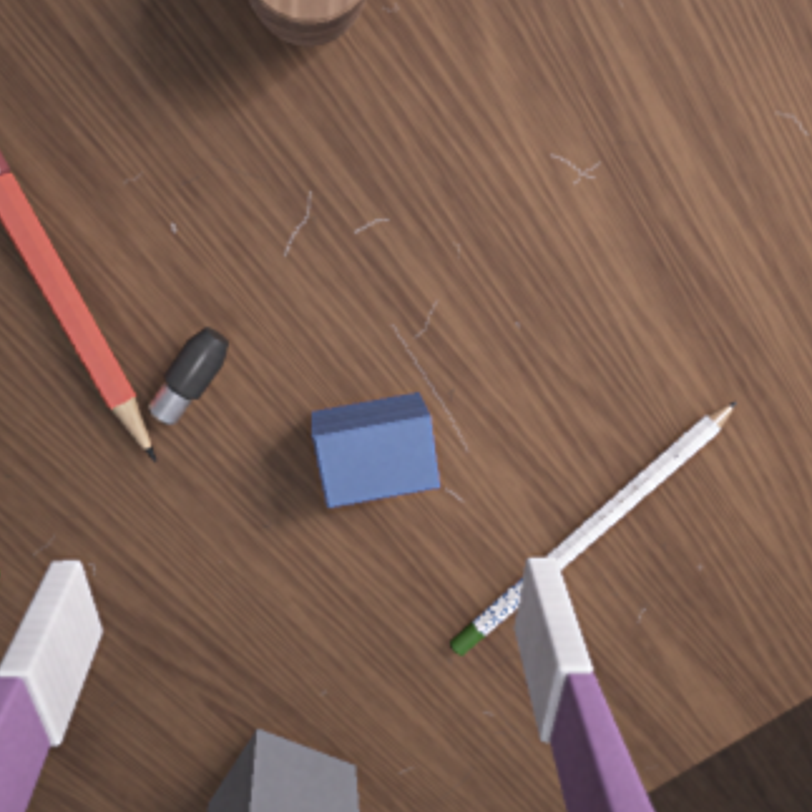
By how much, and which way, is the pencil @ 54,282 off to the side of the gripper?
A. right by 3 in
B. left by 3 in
B
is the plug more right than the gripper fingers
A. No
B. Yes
A
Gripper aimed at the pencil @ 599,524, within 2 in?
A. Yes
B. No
B
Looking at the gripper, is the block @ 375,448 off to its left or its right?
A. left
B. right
B
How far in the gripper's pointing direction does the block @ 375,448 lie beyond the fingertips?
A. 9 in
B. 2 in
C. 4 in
C
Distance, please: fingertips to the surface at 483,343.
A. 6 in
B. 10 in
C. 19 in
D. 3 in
A
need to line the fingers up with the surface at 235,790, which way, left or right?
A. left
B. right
A
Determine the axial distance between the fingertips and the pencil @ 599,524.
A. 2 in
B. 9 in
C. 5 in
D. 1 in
C
